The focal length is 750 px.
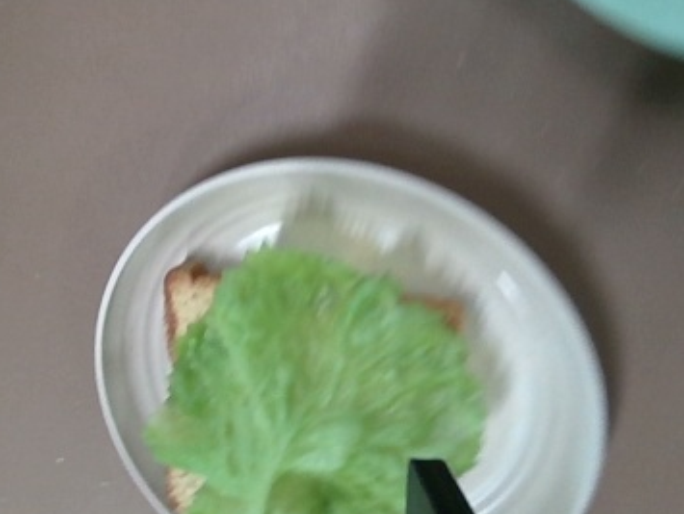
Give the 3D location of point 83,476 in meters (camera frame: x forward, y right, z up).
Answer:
(0.371, -0.131, -0.111)

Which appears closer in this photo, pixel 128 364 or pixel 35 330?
pixel 128 364

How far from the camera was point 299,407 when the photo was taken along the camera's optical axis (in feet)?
0.885

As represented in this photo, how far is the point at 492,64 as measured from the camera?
259 millimetres

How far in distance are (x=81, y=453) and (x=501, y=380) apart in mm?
209

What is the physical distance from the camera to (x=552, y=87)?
0.257 meters

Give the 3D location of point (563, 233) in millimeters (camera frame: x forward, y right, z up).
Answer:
(276, 77, 9)

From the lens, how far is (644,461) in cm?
30.1

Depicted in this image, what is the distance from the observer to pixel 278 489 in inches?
10.79

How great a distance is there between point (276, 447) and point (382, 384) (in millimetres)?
44

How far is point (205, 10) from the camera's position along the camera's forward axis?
27.3cm

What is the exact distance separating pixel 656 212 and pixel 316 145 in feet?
0.392

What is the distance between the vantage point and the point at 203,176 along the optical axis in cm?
29.8

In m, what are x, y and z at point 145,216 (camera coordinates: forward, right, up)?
(0.311, -0.084, 0.017)

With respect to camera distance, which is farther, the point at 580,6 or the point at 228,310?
the point at 228,310

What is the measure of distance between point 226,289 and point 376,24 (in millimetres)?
109

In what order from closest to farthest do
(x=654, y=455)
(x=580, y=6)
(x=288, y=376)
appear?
(x=580, y=6), (x=288, y=376), (x=654, y=455)

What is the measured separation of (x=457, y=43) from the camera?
0.259 metres

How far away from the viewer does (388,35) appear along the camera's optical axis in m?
0.262

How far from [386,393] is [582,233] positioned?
8.9cm

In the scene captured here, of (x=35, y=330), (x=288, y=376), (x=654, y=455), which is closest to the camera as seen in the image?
(x=288, y=376)

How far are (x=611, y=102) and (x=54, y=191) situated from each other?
225 millimetres

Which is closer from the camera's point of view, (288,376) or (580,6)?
(580,6)
